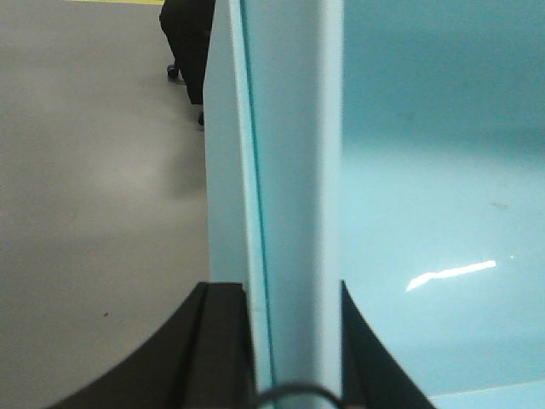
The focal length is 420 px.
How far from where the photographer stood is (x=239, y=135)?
138mm

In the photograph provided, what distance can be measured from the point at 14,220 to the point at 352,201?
4.368 ft

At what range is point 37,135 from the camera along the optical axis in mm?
1513

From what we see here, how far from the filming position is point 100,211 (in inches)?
55.53

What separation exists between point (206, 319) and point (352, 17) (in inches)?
7.52

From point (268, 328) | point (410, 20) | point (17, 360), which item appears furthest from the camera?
point (17, 360)

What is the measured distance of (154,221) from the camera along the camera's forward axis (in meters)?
1.460

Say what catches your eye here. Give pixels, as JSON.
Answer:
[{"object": "pale blue bin", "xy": [426, 170]}]

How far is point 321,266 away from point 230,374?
0.027 m

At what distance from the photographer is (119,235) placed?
4.577 feet

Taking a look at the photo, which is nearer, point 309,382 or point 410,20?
point 309,382

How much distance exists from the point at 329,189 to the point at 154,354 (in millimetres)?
47

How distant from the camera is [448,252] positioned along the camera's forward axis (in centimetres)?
23.3

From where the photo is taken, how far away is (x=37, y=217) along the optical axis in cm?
132.9

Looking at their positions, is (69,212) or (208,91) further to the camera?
(69,212)

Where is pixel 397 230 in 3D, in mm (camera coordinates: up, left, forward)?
(-25, -75, 236)

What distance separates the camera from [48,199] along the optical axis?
4.481 feet

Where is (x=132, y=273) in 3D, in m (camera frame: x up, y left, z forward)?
(-0.274, 0.410, 1.322)
